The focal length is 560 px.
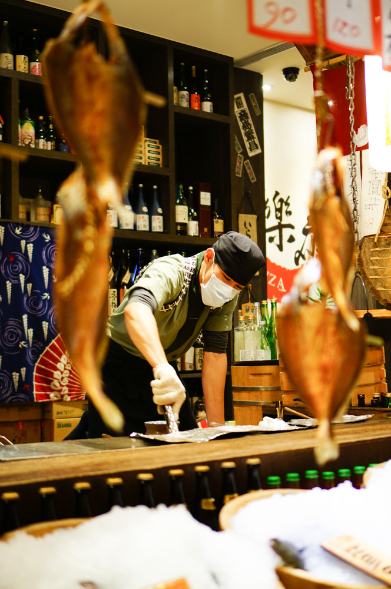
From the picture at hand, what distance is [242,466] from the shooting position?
1269mm

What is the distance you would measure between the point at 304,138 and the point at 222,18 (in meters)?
2.22

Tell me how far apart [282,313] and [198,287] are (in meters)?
2.10

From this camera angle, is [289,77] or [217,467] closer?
[217,467]

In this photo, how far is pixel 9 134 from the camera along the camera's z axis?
3256mm

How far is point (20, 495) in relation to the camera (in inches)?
39.8

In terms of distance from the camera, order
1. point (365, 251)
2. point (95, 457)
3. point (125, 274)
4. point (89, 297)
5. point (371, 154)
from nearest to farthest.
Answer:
point (89, 297), point (95, 457), point (371, 154), point (365, 251), point (125, 274)

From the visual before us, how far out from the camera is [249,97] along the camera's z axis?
179 inches

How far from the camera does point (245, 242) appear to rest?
93.4 inches

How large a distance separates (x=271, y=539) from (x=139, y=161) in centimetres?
316

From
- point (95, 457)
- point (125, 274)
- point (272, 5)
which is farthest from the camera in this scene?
point (125, 274)

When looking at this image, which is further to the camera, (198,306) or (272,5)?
(198,306)

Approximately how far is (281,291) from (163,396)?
3543 millimetres

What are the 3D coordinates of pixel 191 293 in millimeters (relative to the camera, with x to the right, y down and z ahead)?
(-20, -7, 2518)

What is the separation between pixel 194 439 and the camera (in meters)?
1.46

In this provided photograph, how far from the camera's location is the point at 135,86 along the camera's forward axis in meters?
0.34

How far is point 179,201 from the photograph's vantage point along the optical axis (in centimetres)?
405

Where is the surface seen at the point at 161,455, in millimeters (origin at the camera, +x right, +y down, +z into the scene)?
(-77, 359, 1248)

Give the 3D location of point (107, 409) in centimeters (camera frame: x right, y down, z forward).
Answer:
(-5, 6, 32)

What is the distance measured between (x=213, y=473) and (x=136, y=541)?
0.42 m

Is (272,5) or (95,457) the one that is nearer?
(272,5)

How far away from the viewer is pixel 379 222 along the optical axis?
7.55 ft

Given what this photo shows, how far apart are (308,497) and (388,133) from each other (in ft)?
3.88
